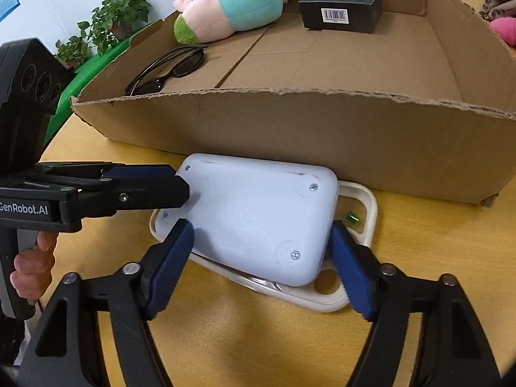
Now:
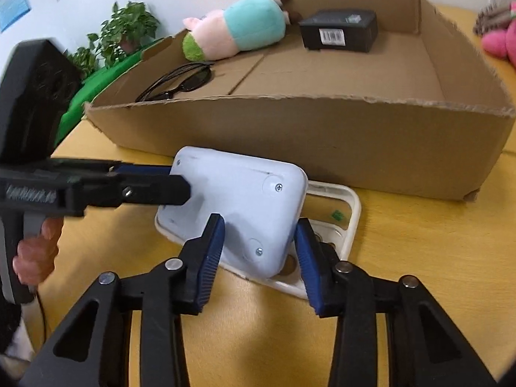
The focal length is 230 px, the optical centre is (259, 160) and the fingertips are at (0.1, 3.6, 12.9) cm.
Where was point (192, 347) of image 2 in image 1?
[183, 352]
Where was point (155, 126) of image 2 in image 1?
[142, 121]
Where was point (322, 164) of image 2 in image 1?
[333, 163]
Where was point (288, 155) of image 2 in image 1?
[295, 153]
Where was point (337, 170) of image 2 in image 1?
[349, 170]
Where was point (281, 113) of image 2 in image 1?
[286, 109]
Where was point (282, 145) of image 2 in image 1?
[287, 142]
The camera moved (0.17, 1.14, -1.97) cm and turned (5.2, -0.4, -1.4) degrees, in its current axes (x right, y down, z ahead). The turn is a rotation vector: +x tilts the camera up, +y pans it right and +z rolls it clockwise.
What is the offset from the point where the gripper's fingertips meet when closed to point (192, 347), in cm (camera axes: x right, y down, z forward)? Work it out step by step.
Match in image 1: (183, 352)
Lens distortion: too large to triangulate
Estimated depth ≈ 10.3 cm
Right of the camera ≈ -4.2 cm
Down from the camera ≈ 11.6 cm
From the fingertips = (right, down, depth) - fingertips = (-4.2, 11.6, 10.3) - (0.1, 3.6, 12.9) = (-4.3, 8.0, -2.6) cm
Between the fingers? no
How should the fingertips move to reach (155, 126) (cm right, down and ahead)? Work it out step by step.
Match in image 1: (142, 121)
Lens distortion: too large to triangulate
Estimated depth ≈ 18.3 cm
Right of the camera ≈ -9.0 cm
Down from the camera ≈ -2.9 cm
From the fingertips = (right, down, depth) - fingertips = (-9.0, -2.9, 18.3) - (0.1, 3.6, 12.9) = (-9.1, -6.5, 5.4) cm
Between the fingers? no
